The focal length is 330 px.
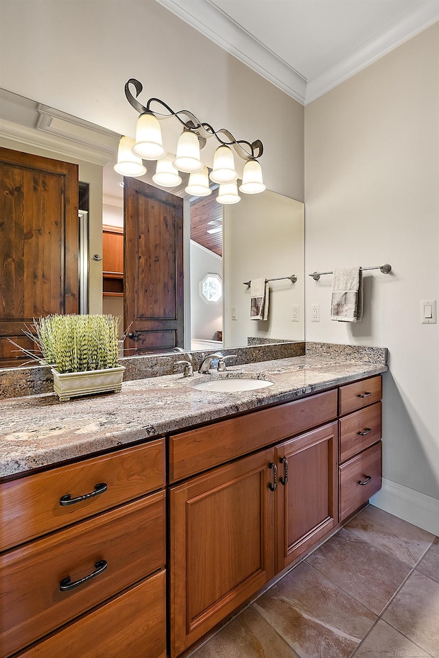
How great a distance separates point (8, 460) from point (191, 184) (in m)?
1.43

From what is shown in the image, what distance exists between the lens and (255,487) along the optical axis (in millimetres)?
1162

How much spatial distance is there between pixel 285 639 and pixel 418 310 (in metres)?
1.53

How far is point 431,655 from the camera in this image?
1.06m

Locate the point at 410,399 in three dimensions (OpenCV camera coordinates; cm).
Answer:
(103, 38, 177)

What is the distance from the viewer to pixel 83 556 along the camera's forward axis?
77 cm

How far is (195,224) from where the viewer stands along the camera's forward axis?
1.73 metres

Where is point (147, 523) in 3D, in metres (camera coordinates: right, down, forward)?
(-0.19, 0.52, 0.87)

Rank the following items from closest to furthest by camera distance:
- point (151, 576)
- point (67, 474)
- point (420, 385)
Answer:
point (67, 474)
point (151, 576)
point (420, 385)

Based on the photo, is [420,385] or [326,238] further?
[326,238]

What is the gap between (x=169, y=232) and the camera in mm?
1624

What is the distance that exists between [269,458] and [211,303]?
0.92 metres

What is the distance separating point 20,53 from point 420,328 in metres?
2.10

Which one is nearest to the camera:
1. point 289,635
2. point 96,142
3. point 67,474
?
point 67,474

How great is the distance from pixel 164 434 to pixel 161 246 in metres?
0.98

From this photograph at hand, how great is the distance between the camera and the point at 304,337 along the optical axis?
227 cm

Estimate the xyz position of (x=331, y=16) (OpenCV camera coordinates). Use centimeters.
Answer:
(58, -161, 169)

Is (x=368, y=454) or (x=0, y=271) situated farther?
(x=368, y=454)

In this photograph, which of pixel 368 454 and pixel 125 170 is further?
pixel 368 454

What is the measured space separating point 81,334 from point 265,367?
39.9 inches

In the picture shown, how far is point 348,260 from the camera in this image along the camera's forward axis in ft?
6.64

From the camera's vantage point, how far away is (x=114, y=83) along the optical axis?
1.42 metres

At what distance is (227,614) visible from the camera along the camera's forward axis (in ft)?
3.54
